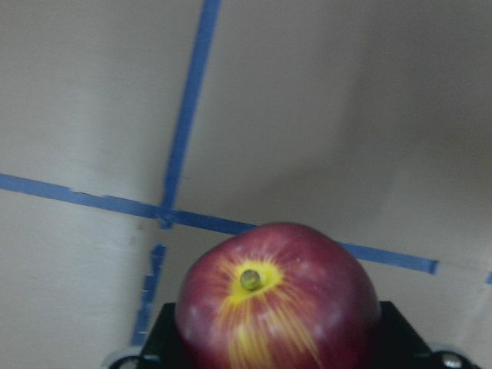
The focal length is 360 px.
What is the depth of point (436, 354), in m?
0.109
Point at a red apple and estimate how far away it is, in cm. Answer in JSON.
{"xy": [277, 297], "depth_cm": 12.6}
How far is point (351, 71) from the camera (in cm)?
22.1
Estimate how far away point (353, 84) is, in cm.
22.3
